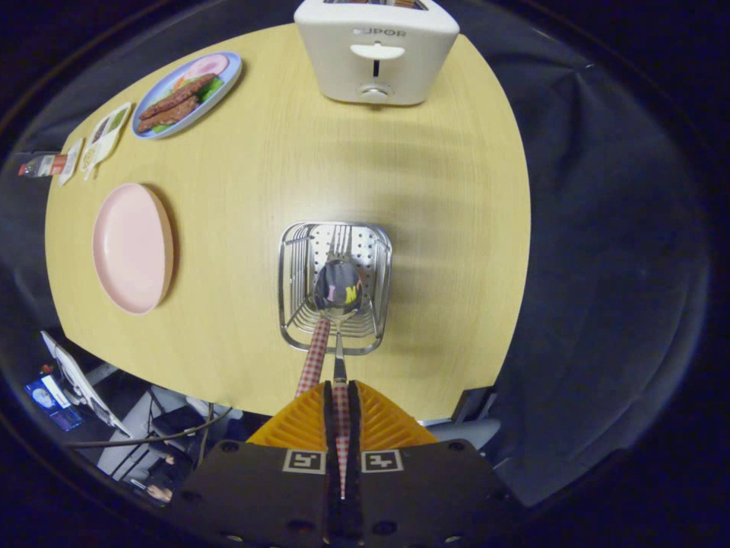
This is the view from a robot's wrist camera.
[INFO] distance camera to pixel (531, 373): 81.0 cm
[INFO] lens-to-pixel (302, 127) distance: 23.1 cm
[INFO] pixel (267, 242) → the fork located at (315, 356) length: 17.1 cm
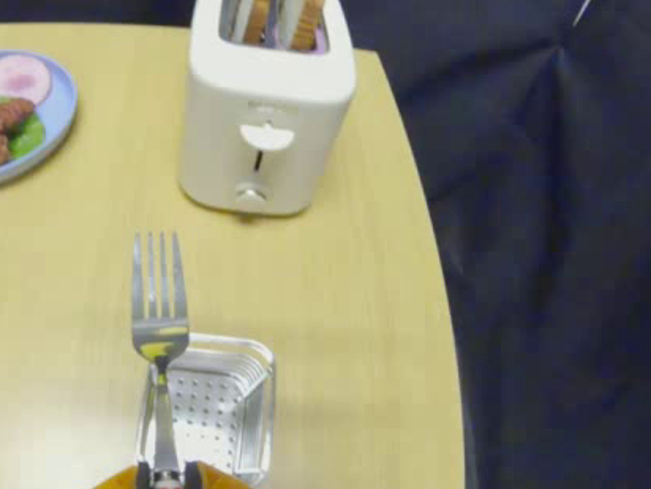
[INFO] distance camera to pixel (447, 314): 46.2 cm
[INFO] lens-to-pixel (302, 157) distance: 39.1 cm
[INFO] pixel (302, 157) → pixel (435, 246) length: 18.6 cm
